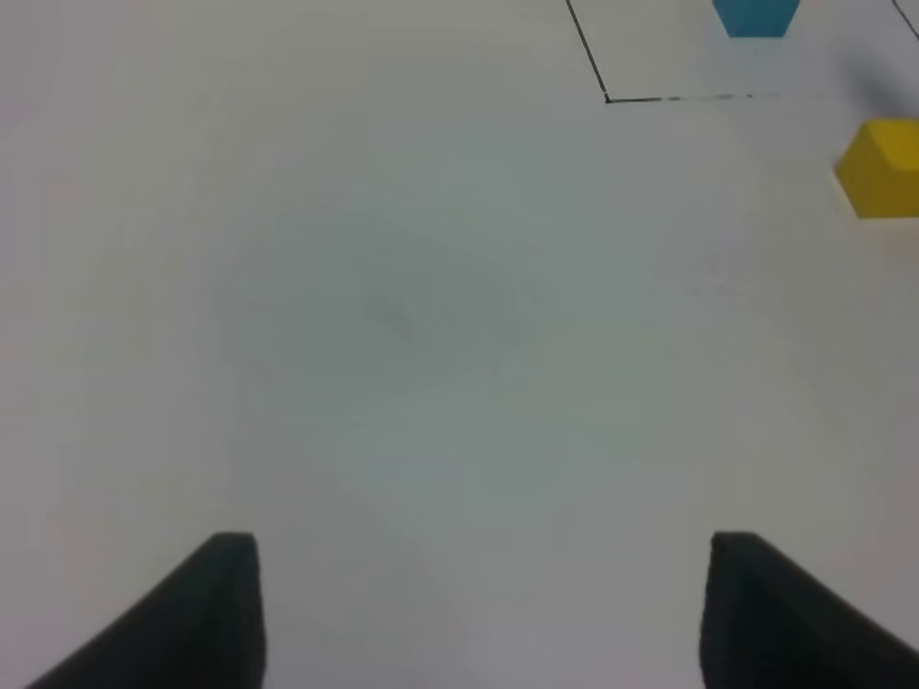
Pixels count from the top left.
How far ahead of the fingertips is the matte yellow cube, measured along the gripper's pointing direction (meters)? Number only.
0.364
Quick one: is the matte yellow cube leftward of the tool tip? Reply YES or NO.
NO
